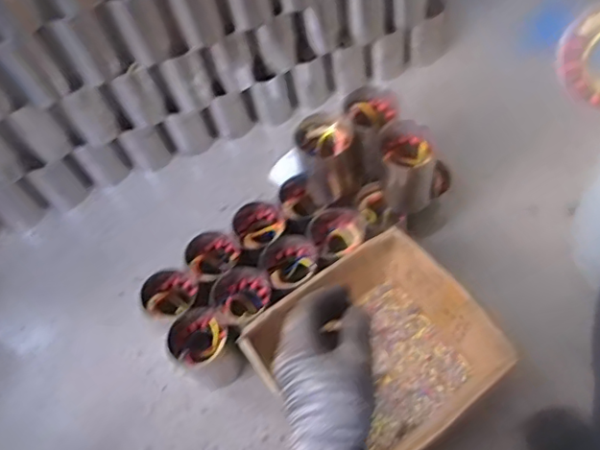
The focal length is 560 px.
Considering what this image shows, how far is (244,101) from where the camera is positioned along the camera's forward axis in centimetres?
115.5

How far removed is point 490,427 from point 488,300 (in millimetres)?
227

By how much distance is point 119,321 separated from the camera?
104.3cm

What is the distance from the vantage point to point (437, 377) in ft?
2.840

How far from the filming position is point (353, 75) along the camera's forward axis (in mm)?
1213

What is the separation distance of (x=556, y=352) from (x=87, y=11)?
924 millimetres

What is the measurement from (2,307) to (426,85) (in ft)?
3.124

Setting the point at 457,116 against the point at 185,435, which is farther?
the point at 457,116

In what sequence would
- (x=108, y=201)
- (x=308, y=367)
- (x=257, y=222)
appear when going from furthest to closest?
(x=108, y=201), (x=257, y=222), (x=308, y=367)

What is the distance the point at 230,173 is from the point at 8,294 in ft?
1.539

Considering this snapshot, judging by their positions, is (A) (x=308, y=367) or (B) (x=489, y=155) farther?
(B) (x=489, y=155)

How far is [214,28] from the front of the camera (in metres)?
0.984

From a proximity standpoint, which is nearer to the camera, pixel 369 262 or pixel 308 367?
pixel 308 367

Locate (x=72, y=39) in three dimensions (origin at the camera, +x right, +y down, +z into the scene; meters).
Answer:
(-0.348, -0.286, 0.910)

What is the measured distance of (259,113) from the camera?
119.4 cm

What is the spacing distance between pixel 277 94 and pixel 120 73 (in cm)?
31.2

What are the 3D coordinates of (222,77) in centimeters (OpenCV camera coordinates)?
(-14.2, -27.8, 107.8)

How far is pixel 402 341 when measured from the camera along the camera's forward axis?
910 millimetres

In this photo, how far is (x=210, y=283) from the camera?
93.1 centimetres

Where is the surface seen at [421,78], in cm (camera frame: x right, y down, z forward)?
(27.2, -32.2, 121.1)

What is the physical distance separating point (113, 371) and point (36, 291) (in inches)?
9.18

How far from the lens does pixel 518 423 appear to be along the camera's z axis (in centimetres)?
87.5

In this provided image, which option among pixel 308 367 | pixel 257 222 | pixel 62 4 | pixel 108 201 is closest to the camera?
pixel 308 367
